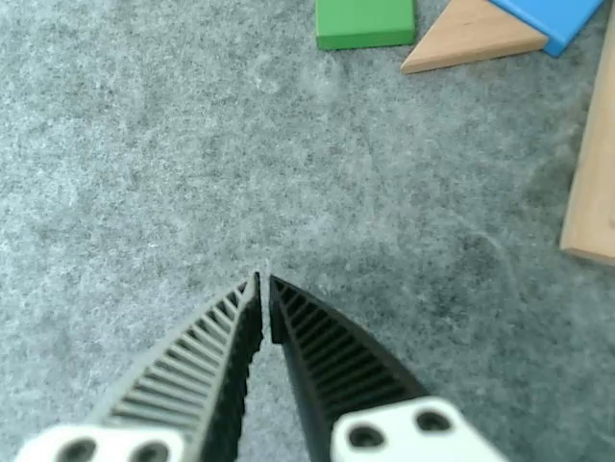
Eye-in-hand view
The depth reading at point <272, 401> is 8.9 cm.
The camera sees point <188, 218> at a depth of 9.8 cm.
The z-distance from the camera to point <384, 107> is 9.7 cm.
